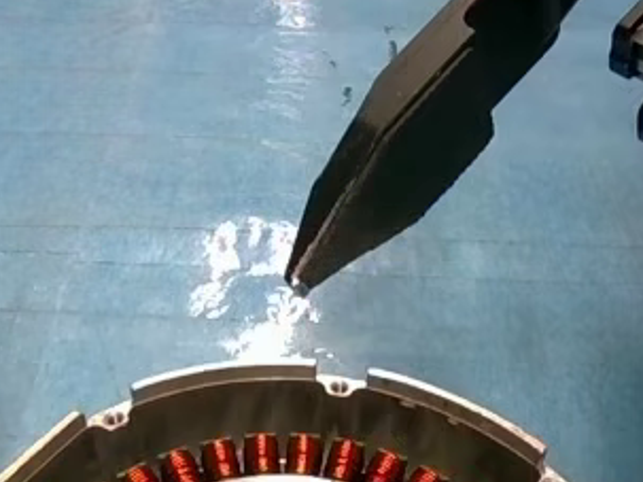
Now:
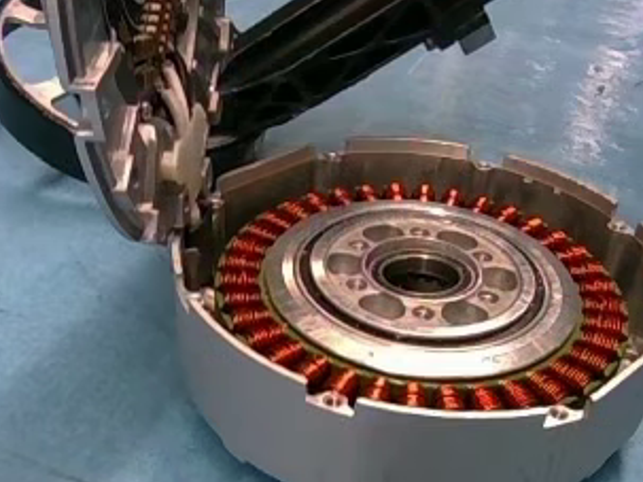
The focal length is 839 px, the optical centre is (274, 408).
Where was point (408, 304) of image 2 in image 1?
out of view
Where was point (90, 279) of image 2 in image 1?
out of view
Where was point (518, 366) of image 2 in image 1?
out of view
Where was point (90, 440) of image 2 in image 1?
out of view
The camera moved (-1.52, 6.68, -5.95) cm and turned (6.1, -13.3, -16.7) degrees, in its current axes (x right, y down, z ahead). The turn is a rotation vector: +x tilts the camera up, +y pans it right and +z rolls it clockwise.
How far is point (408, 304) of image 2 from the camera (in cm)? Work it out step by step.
In image 1: out of view, so can't triangulate
Estimated depth ≈ 15.0 cm
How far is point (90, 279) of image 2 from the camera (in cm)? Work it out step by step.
In image 1: out of view, so can't triangulate
Estimated depth ≈ 19.3 cm
